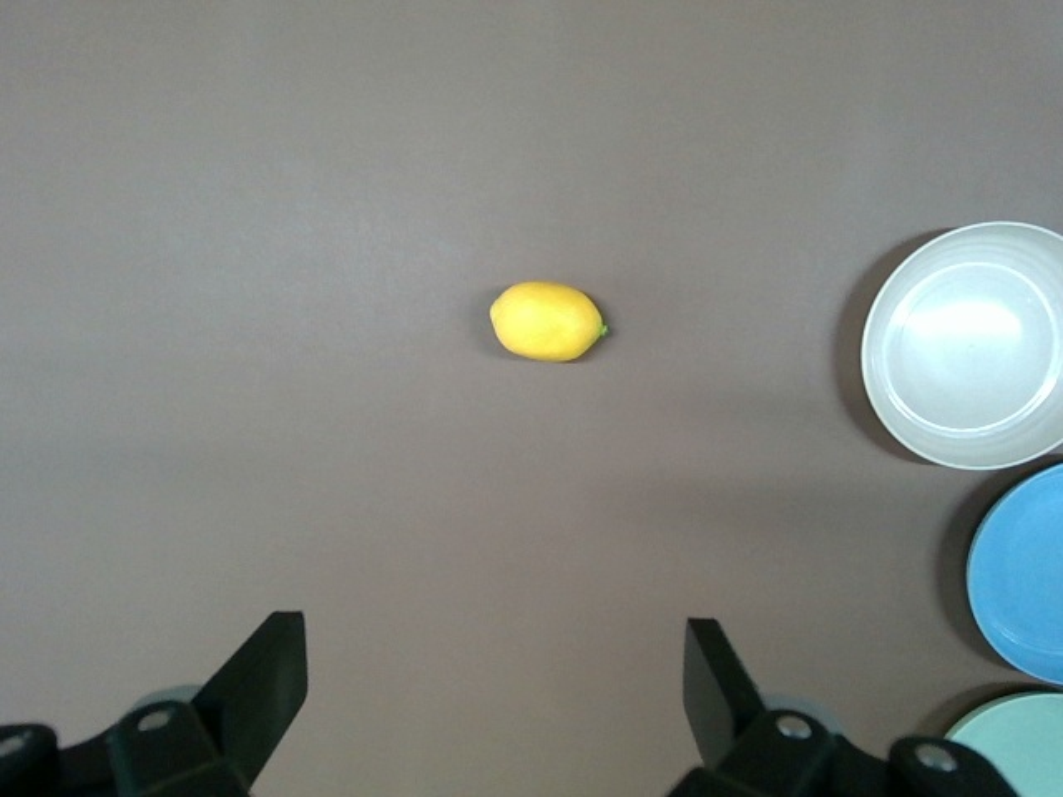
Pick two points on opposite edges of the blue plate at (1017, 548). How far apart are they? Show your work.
True span ≈ 15.4 cm
Endpoints: (1014, 488), (1014, 664)
Span in pixels = 664 − 488 = 176 px
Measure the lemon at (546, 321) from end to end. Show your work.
True span ≈ 8.6 cm
Endpoints: (492, 321), (602, 321)
Span in pixels = 602 − 492 = 110 px
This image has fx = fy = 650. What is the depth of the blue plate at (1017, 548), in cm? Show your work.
Distance = focal length × true span / span in pixels = 650 × 15.4 / 176 = 56.9 cm
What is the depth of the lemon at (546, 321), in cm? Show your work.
Distance = focal length × true span / span in pixels = 650 × 8.6 / 110 = 50.8 cm
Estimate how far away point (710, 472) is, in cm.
55.7
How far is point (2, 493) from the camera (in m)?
0.59
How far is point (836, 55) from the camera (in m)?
0.51
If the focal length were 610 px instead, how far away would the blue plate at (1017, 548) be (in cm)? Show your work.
Distance = focal length × true span / span in pixels = 610 × 15.4 / 176 = 53.4 cm
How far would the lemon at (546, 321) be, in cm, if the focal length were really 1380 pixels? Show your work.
Distance = focal length × true span / span in pixels = 1380 × 8.6 / 110 = 107.9 cm
